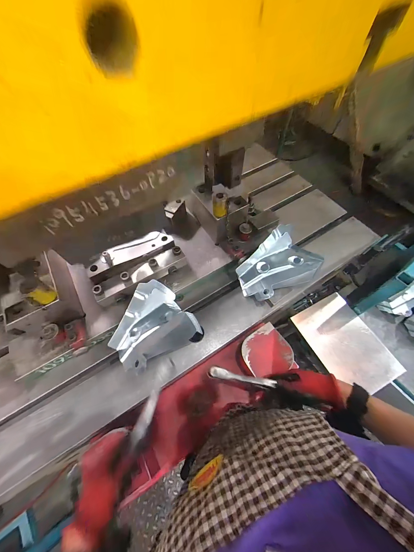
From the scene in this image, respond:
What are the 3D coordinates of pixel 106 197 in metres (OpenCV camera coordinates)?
(-0.159, -0.123, 0.338)

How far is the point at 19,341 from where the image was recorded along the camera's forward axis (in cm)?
53.2

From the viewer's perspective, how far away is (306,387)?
16.40 inches

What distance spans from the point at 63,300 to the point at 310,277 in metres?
0.67

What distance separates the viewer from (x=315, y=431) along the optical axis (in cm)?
22.7

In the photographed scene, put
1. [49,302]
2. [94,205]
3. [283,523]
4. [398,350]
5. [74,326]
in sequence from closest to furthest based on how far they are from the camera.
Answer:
1. [283,523]
2. [94,205]
3. [49,302]
4. [74,326]
5. [398,350]

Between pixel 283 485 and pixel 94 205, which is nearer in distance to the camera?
pixel 283 485

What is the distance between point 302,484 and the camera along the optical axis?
18.7 centimetres

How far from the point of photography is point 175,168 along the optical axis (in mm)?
362

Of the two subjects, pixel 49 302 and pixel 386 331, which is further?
pixel 386 331

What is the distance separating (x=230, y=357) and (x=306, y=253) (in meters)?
0.36

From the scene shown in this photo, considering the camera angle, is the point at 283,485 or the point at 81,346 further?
the point at 81,346

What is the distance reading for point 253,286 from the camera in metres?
0.59

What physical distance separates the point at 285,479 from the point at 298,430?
5.1 cm

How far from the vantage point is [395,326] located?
99.3cm

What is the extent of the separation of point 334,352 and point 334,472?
29.57 inches

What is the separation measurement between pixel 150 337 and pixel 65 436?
31.0 centimetres

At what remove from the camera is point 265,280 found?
1.934 ft

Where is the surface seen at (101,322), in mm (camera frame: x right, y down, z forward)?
(-279, 124, 566)

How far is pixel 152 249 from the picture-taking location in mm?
607

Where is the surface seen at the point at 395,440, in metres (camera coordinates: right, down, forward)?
(0.299, 0.261, 0.340)

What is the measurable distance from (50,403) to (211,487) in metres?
0.51

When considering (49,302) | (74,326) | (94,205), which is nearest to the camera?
(94,205)
